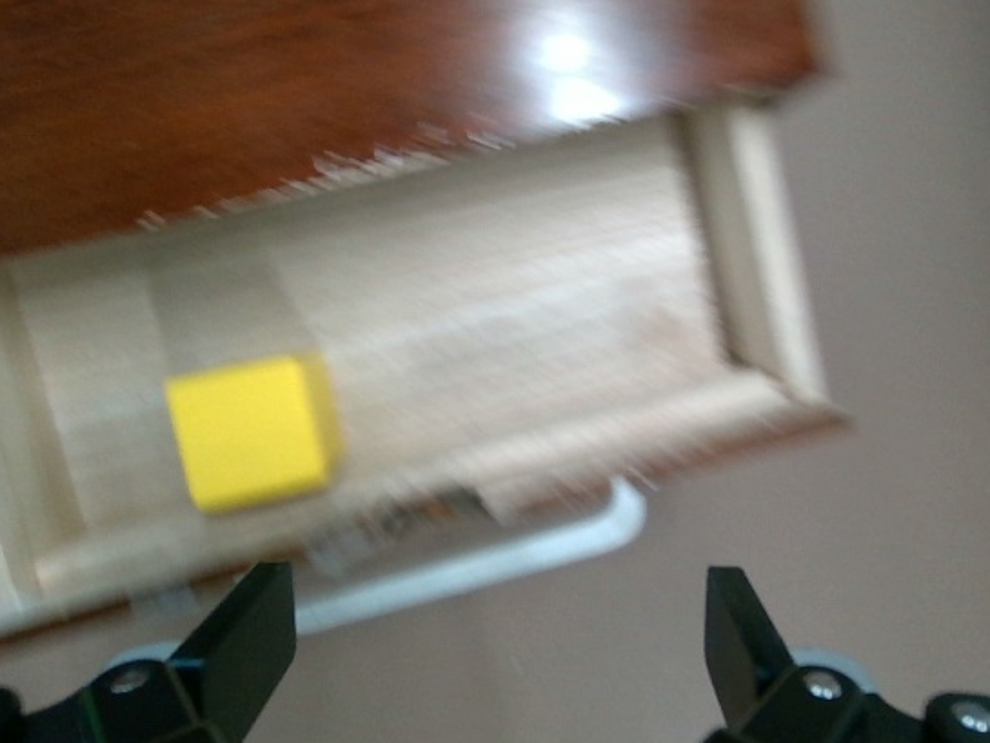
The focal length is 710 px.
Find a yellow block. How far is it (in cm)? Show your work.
Location: (255, 424)
Opposite edges: (242, 364), (272, 500)
Size in pixels = sqrt((272 - 242)^2 + (500 - 364)^2) = 139 px
True size ≈ 5.3 cm
Depth = focal length * true size / size in pixels = 710 * 5.3 / 139 = 27.1 cm
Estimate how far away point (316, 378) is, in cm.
29.0
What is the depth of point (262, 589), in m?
0.14
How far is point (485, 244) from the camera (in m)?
0.32
